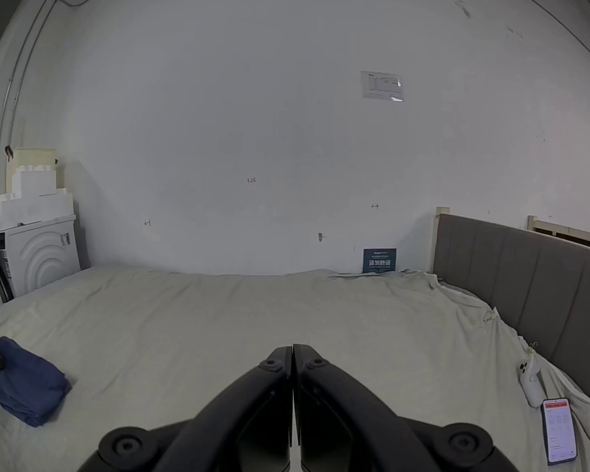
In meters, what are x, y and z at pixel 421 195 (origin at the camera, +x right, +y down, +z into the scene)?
(0.645, -0.212, 1.089)

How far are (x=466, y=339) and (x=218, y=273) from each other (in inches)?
44.69

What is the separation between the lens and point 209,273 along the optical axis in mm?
1216

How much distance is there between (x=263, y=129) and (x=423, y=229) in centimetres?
95.6

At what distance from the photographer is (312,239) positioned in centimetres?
116.0

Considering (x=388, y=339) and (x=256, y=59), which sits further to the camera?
(x=256, y=59)

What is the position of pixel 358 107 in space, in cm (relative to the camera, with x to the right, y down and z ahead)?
(31.0, -63.5, 103.8)

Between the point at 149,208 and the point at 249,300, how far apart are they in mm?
847

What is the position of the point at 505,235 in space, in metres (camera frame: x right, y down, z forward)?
(0.650, -0.009, 0.540)

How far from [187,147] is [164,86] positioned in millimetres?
443

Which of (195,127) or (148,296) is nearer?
(148,296)

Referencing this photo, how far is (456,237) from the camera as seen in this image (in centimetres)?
84.0

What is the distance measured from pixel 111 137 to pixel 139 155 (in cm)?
30.5

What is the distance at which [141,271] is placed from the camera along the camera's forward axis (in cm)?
112.0

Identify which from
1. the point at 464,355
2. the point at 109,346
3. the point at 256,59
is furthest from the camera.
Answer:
the point at 256,59

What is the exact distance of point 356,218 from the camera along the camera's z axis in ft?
3.714

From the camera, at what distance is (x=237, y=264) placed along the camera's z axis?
120.0 cm

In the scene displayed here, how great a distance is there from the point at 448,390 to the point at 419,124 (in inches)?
45.88

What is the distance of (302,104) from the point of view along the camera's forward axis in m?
1.052

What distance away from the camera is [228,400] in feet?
0.198

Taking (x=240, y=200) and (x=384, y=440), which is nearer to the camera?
(x=384, y=440)

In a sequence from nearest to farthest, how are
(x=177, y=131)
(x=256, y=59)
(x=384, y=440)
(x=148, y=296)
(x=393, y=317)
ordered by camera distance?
(x=384, y=440) → (x=393, y=317) → (x=148, y=296) → (x=256, y=59) → (x=177, y=131)

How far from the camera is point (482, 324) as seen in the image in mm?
517
